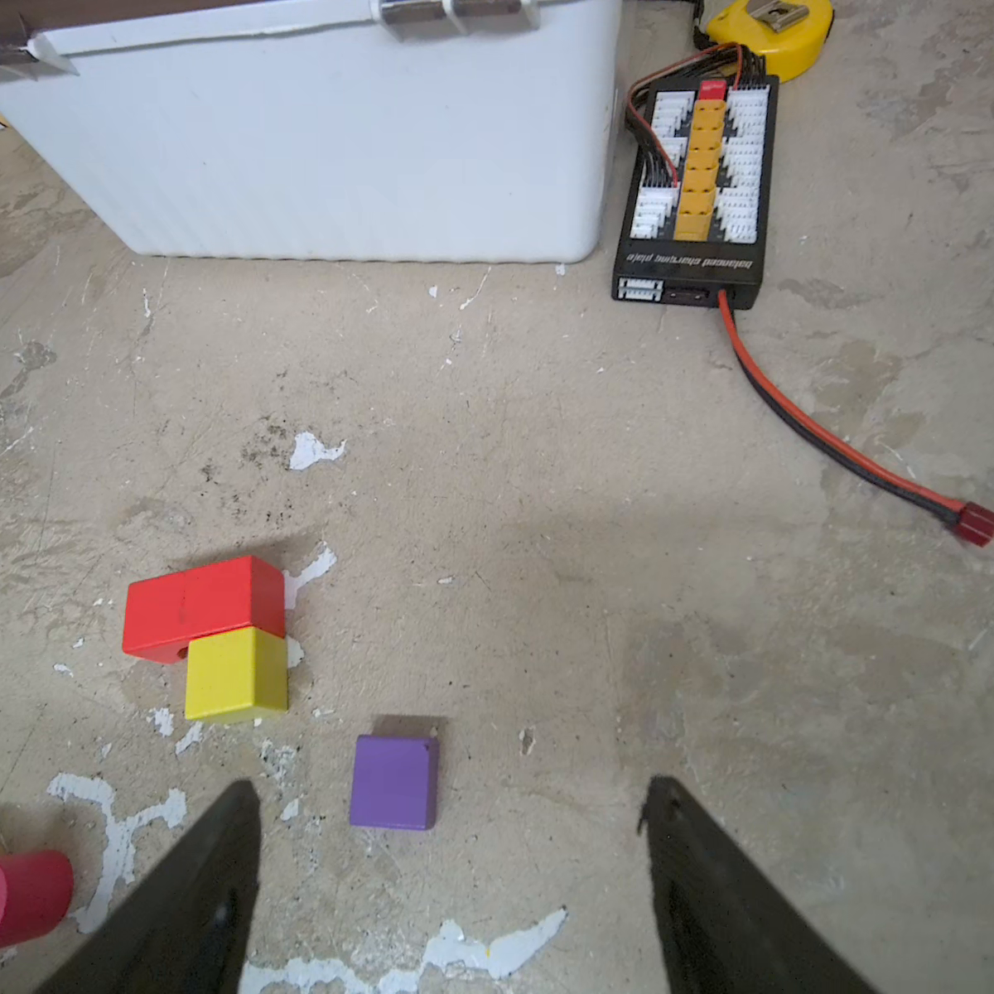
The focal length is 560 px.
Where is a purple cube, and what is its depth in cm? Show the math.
Position in the image: (393, 771)
Opposite edges: (353, 781), (436, 784)
Span in the image = sqrt((436 - 353)^2 + (784 - 781)^2) = 83 px
Actual span: about 3.2 cm
Depth = focal length * actual span / span in the image = 560 * 3.2 / 83 = 21.6 cm
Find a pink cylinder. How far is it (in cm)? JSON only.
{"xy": [6, 902], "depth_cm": 20.8}
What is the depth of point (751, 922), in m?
0.064
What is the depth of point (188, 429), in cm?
31.8
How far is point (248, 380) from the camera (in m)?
0.323
